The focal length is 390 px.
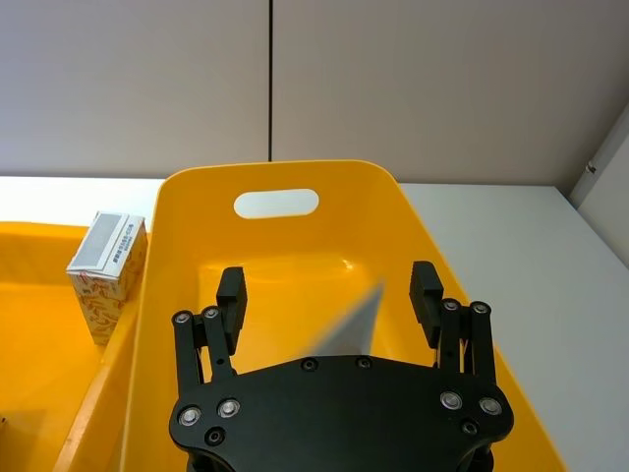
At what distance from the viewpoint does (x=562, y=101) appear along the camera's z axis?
1.434 ft

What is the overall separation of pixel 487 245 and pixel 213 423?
405 mm

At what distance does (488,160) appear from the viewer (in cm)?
49.9

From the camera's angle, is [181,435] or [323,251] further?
[323,251]

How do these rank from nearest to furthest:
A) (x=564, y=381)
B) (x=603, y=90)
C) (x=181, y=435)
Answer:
(x=181, y=435) < (x=564, y=381) < (x=603, y=90)

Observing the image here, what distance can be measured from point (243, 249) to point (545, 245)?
344mm

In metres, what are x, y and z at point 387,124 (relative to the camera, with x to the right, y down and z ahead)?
(0.088, -0.135, 0.474)

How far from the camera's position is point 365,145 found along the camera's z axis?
494 mm

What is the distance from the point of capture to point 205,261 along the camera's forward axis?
37.4 cm

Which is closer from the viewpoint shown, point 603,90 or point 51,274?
point 51,274

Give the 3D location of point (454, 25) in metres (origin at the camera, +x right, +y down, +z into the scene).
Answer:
(0.136, -0.206, 0.376)

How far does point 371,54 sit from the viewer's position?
407 mm

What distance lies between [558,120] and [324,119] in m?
0.278

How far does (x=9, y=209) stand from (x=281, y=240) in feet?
0.956

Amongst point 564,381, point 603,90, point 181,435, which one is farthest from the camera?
point 603,90

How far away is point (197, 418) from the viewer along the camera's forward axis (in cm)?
10.6

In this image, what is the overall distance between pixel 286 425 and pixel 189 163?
423 millimetres

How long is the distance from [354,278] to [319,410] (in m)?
0.291

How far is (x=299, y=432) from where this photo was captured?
98 millimetres

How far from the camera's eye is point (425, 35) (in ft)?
1.269

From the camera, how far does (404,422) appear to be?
0.325 feet

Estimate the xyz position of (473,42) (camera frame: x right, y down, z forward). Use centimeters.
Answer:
(15.9, -19.4, 38.8)

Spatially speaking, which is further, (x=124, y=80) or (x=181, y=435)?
(x=124, y=80)
